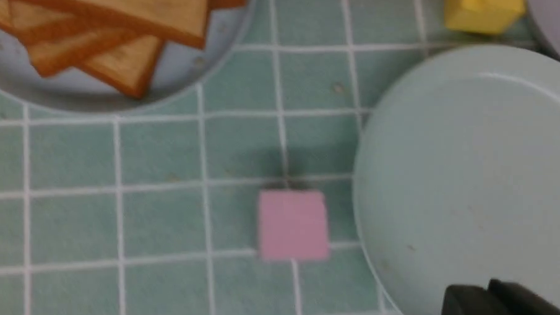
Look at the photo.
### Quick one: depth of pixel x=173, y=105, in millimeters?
324 mm

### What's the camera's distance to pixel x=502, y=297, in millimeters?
108 mm

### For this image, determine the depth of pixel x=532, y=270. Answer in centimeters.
33.0 cm

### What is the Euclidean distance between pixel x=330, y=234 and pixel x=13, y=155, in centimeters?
18.0 cm

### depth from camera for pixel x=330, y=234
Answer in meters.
0.320 m

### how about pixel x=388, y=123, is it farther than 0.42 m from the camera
Nope

